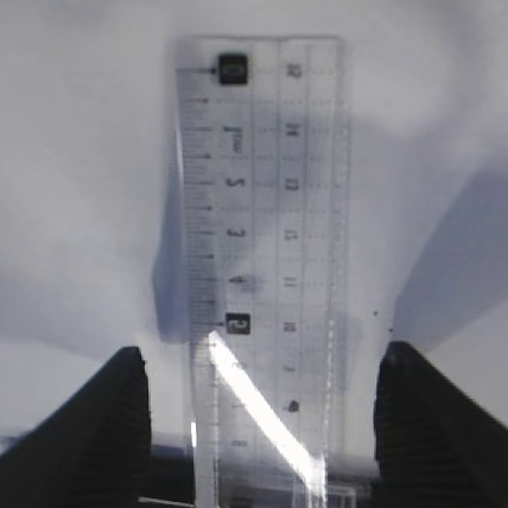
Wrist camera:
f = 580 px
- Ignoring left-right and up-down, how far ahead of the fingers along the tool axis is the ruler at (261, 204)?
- 6 millimetres
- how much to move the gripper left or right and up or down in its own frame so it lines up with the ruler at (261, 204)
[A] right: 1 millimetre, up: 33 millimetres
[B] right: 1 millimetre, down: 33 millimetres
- [A]
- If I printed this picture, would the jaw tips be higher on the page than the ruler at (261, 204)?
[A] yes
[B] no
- [B]
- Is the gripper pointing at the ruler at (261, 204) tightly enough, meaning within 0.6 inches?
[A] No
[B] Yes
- [A]
